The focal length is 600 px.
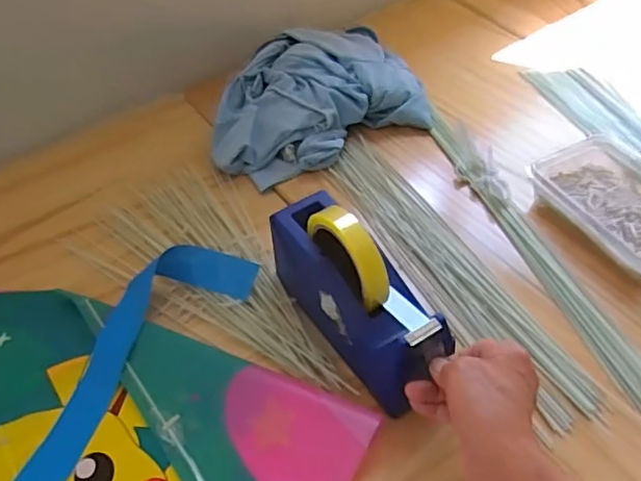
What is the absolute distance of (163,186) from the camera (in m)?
0.736

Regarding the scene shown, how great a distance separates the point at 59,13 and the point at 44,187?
274 mm

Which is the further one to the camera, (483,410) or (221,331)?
(221,331)

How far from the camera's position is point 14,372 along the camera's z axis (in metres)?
0.573

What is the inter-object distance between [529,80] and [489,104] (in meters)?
0.076

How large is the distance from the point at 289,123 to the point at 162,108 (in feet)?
0.719

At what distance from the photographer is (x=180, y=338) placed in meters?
0.570

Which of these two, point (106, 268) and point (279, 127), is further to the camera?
point (279, 127)

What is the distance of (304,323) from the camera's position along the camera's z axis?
575 millimetres

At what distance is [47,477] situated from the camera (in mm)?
502

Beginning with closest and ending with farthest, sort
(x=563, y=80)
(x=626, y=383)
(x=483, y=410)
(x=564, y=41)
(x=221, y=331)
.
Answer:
(x=483, y=410) < (x=626, y=383) < (x=221, y=331) < (x=563, y=80) < (x=564, y=41)

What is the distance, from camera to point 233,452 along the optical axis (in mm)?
500

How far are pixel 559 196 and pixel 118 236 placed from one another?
491mm

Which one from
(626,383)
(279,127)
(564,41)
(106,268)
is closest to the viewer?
(626,383)

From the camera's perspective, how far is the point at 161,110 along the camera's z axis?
84.3 centimetres

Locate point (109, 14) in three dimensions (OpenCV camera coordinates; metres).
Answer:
(-0.310, -0.333, 0.875)

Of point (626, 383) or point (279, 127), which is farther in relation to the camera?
point (279, 127)

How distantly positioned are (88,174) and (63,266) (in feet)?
0.471

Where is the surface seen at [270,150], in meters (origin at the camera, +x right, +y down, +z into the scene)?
(-0.063, -0.112, 0.741)

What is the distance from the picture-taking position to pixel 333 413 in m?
0.502

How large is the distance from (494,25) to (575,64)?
6.04 inches

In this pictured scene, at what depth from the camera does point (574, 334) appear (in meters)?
0.551

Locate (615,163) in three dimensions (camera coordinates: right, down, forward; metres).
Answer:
(0.335, -0.087, 0.678)
